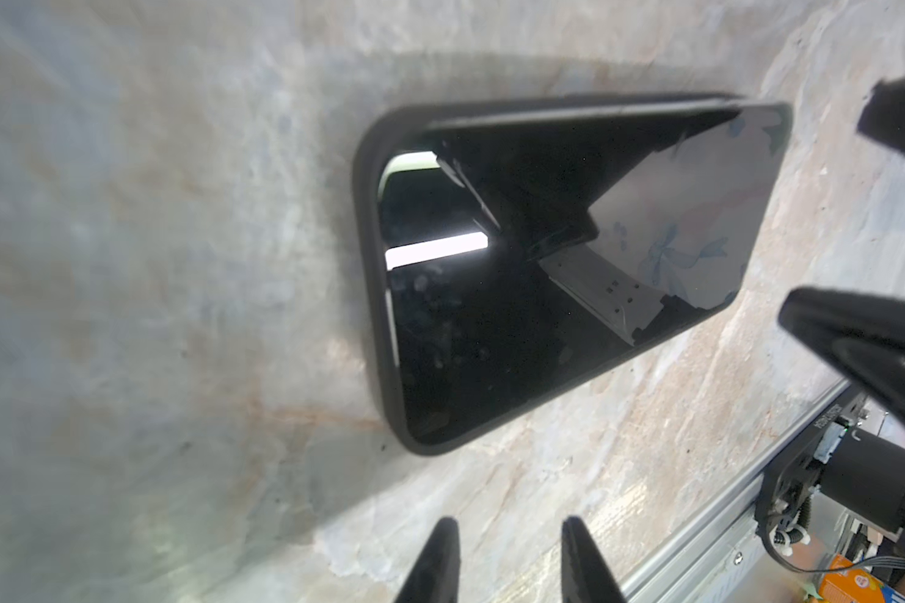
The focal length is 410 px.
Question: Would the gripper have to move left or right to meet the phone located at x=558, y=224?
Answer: right

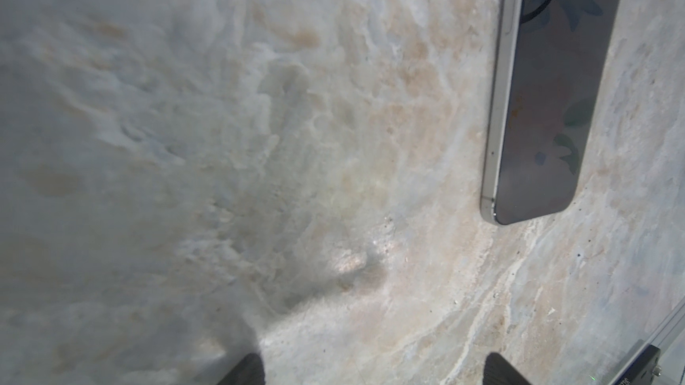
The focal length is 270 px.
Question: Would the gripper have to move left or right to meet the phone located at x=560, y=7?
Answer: right

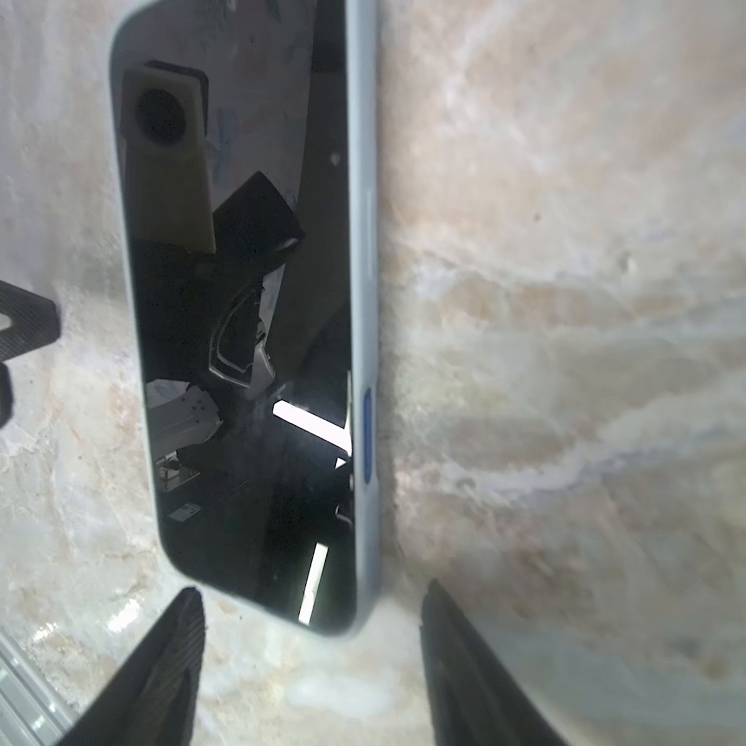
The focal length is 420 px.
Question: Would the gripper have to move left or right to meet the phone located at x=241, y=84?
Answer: left

